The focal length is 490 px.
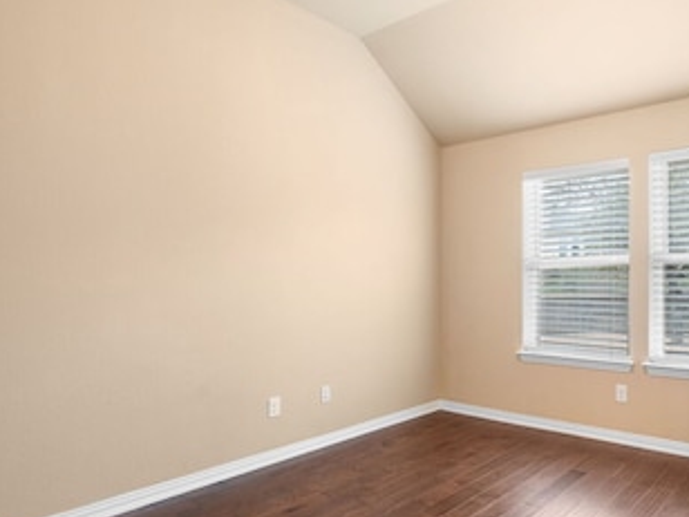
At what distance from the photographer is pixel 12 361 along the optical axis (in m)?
2.67

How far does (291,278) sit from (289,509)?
143 centimetres

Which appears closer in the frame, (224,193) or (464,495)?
(464,495)

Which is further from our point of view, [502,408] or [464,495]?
[502,408]

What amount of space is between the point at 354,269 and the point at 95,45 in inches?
75.7

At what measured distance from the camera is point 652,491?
2284mm

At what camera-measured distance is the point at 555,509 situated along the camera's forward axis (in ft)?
7.42

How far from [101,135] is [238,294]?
105cm

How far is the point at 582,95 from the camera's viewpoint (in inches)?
126

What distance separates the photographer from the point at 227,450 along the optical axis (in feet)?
10.5

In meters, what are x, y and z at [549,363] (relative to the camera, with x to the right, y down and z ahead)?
(1.63, 0.84, 3.53)

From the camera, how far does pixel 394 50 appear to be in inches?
148

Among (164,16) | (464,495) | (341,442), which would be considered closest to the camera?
(464,495)

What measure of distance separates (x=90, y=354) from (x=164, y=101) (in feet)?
4.46

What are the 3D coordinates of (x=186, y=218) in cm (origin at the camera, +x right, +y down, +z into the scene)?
(-78, -21, 312)

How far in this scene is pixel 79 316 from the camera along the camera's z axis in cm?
282

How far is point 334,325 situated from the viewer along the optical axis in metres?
3.69

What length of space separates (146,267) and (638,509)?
286 cm

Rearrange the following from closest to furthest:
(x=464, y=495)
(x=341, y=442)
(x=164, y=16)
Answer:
(x=464, y=495) → (x=164, y=16) → (x=341, y=442)

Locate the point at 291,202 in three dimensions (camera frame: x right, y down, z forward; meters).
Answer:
(-0.26, -0.36, 3.52)

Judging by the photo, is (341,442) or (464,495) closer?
(464,495)

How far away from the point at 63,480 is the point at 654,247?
3.56 m

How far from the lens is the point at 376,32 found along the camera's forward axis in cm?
370
